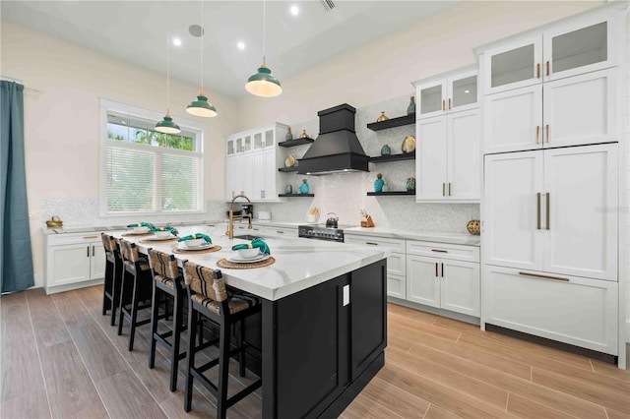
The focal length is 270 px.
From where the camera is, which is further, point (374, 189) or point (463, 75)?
point (374, 189)

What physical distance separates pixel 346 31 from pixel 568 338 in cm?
451

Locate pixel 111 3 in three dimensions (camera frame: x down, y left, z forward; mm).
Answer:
(-2675, 2636, 3521)

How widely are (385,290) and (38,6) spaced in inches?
216

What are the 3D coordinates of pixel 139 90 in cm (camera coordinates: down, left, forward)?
(-221, 328, 507)

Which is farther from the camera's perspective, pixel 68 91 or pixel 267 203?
pixel 267 203

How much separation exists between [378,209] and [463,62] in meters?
2.25

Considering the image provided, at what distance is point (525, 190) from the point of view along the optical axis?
254cm

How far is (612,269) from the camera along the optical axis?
2166 mm

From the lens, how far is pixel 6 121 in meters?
3.70

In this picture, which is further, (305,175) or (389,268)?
(305,175)

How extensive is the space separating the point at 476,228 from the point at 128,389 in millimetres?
3572

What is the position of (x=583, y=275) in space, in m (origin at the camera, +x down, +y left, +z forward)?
(0.56, -2.25, 2.28)

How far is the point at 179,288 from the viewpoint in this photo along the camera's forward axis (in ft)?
6.26

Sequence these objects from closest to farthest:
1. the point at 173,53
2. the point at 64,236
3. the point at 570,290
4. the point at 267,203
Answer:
the point at 570,290 → the point at 64,236 → the point at 173,53 → the point at 267,203

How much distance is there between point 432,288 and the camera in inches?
123

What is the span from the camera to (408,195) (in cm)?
378

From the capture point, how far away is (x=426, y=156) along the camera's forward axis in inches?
134

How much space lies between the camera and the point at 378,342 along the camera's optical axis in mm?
2117

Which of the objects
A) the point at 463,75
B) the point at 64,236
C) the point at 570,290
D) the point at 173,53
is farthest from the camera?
the point at 173,53

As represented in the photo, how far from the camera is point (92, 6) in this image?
3566mm

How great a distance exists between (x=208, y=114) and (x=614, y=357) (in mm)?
4361

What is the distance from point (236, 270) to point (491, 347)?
242cm
